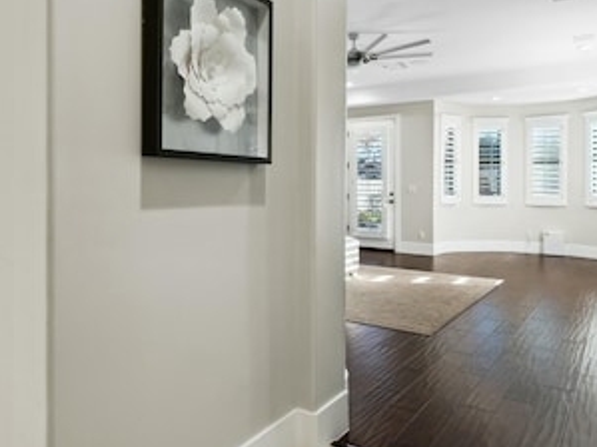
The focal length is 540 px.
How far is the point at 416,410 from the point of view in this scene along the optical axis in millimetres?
2876

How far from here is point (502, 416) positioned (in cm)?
287

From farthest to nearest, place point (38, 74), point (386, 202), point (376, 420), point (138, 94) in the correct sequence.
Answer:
1. point (386, 202)
2. point (376, 420)
3. point (138, 94)
4. point (38, 74)

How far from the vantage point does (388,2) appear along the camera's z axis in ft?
16.6

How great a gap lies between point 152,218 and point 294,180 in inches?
32.7

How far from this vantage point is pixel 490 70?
26.3 feet

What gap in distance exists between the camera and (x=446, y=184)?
32.9 ft

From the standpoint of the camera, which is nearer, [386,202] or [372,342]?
[372,342]

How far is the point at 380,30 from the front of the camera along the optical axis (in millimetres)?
5939

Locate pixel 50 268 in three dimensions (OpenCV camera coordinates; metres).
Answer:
(-0.61, 0.11, 1.24)

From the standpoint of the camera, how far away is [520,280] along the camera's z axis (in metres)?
7.13

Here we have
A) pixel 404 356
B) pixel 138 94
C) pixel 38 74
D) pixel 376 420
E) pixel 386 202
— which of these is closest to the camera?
pixel 38 74

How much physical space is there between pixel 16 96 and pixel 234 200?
84 cm

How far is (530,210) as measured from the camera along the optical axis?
10.0 metres

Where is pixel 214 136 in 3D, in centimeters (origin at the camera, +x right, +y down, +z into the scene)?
(-29, -29, 174)

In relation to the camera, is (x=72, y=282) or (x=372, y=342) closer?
(x=72, y=282)

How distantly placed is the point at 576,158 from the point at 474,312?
556 centimetres

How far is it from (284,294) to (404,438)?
880mm

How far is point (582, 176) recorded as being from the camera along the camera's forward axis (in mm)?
9563

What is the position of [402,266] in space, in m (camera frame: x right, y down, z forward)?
(1.36, 0.57, 8.05)

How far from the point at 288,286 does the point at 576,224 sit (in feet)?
28.1

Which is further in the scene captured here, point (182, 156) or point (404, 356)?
point (404, 356)

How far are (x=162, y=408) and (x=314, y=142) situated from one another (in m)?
1.18
